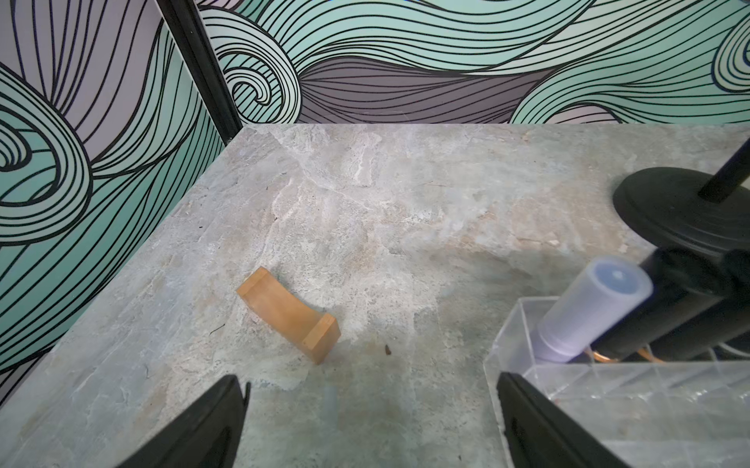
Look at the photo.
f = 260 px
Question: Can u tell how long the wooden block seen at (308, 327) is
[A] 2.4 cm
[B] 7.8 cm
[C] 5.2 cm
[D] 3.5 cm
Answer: B

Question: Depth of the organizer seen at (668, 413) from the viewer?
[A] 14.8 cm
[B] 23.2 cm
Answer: A

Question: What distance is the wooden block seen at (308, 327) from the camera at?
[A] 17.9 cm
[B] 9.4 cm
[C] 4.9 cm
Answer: A

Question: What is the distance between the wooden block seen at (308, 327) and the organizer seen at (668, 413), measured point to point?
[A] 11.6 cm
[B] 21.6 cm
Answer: B

